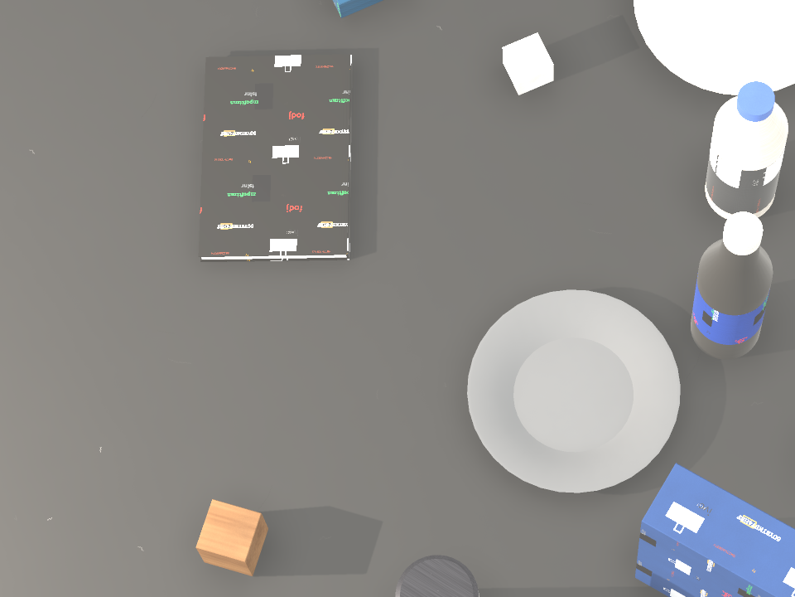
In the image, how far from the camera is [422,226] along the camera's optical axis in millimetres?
2194

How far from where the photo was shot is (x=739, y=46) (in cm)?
211.6

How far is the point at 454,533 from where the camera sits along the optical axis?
6.884ft

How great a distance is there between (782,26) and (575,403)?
0.40 m

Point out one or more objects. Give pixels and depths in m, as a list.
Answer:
- plate (573, 390): 2.130 m

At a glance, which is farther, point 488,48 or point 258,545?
point 488,48

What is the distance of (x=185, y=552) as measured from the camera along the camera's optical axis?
6.914ft

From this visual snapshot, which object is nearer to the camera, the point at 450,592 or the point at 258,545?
the point at 450,592

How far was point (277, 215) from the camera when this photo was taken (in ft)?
7.19

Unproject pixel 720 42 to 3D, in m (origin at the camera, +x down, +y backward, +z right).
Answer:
(-0.218, -2.118, 0.276)

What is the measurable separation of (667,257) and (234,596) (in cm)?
47.7

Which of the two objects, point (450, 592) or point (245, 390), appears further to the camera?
point (245, 390)

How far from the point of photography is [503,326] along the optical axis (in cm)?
214.1

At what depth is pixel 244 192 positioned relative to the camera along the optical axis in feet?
7.22

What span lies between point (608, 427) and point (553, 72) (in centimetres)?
33.0

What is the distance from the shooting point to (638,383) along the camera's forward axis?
212.6 cm

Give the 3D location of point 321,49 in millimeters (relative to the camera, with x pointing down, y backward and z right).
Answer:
(-226, -2258, -69)

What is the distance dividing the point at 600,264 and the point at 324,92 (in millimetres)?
294
